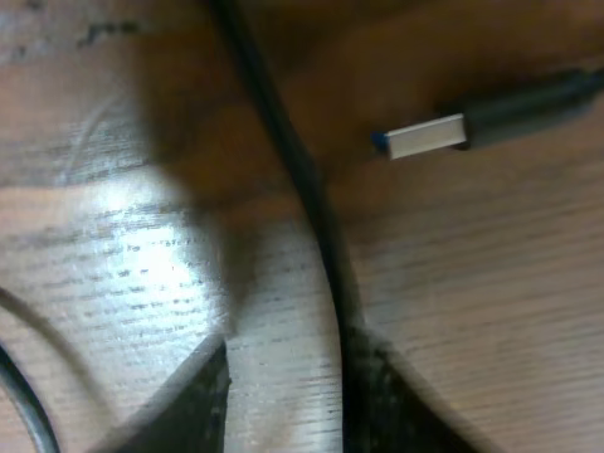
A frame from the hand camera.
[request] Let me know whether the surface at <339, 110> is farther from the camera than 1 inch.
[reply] Yes.
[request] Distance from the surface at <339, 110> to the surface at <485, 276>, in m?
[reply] 0.057 metres.
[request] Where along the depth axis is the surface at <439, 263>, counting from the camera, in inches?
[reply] 3.9 inches.
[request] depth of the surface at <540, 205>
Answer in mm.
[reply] 92 millimetres.
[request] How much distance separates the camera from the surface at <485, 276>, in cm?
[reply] 10.1 centimetres.
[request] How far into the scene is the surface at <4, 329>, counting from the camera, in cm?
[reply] 9.6 centimetres.
